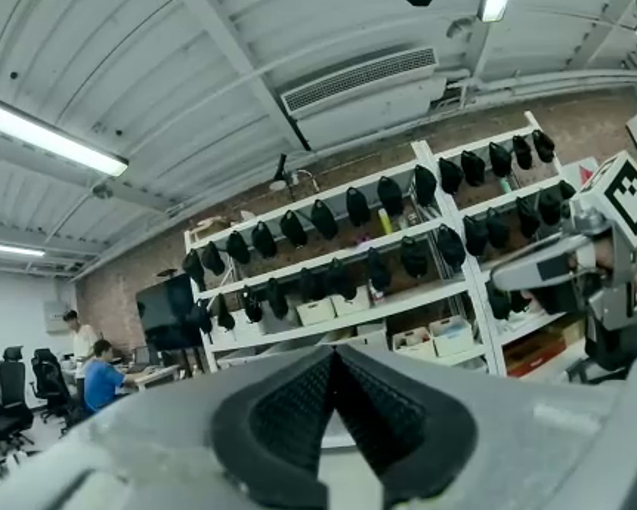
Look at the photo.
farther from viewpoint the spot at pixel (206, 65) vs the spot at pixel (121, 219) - The spot at pixel (121, 219).
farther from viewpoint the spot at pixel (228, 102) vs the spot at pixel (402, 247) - The spot at pixel (228, 102).
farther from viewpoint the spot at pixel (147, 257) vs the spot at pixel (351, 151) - The spot at pixel (147, 257).
